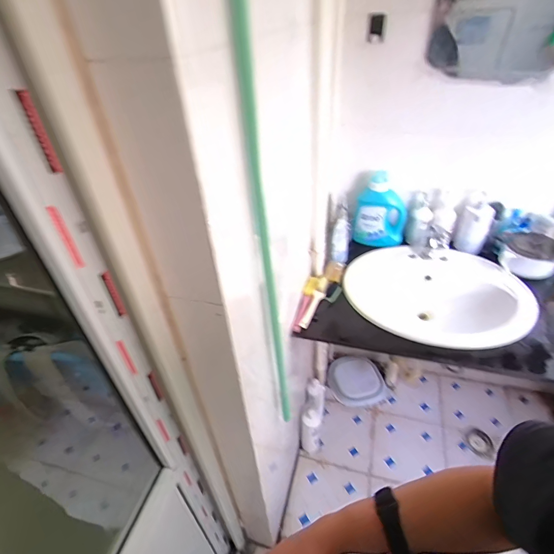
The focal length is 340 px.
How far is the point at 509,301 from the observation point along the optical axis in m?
1.05

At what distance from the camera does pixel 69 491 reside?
146.0 centimetres

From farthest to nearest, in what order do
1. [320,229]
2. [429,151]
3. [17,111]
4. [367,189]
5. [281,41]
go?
[429,151]
[367,189]
[320,229]
[281,41]
[17,111]

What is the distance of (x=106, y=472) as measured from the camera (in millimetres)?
1497

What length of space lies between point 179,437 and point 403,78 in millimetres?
1243

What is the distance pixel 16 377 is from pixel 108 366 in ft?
2.45

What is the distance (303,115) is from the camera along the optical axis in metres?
0.88

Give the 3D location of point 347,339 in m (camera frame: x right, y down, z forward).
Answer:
(0.210, 0.187, 1.020)

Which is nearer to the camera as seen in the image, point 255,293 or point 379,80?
point 255,293

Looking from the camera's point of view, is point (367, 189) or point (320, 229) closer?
point (320, 229)

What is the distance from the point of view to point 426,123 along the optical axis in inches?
51.19

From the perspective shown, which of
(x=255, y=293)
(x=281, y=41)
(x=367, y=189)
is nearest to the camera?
(x=255, y=293)

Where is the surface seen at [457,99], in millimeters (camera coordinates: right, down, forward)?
(584, -572, 1106)

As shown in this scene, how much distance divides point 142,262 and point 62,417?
1.47 m

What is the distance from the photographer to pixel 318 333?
3.277ft

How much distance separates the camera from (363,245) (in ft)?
4.50

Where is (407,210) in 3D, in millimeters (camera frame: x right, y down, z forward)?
(487, -248, 1280)

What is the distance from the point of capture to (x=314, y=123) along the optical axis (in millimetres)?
878

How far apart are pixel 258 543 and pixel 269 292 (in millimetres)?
1073

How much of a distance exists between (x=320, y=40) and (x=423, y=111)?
658 mm

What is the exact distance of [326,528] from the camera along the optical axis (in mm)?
422

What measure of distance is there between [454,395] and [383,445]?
0.44 metres

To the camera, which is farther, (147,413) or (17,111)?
(147,413)
